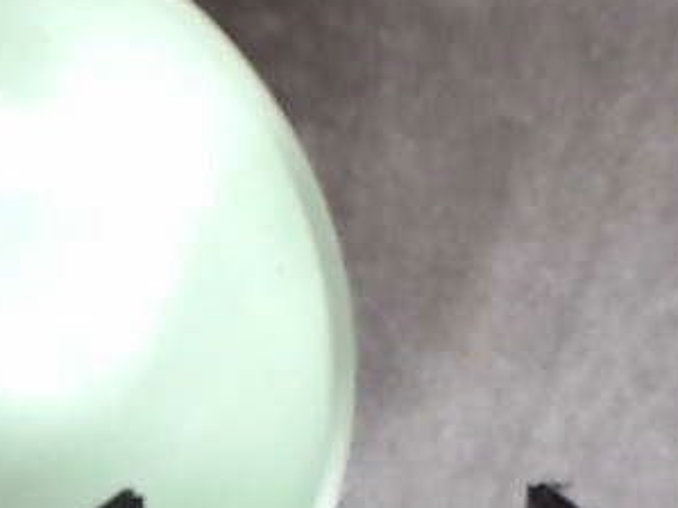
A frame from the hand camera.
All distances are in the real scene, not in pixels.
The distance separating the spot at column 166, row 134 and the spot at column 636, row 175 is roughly nine centimetres.
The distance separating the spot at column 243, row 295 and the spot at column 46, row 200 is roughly four centimetres.
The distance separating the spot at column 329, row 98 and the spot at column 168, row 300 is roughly five centimetres.
